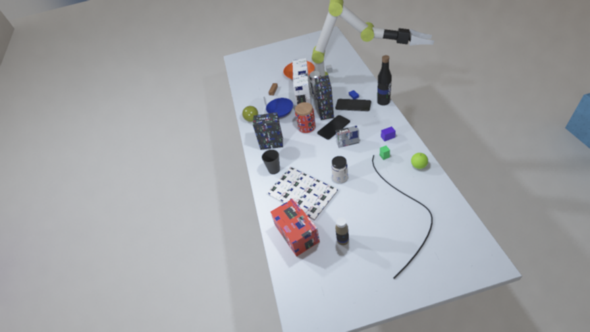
distance from the box near (x=348, y=136) to the block near (x=388, y=134) (metres) = 0.16
camera range to the box near (x=348, y=136) (metres) = 1.44
measured depth of the block near (x=388, y=134) (metres) = 1.44
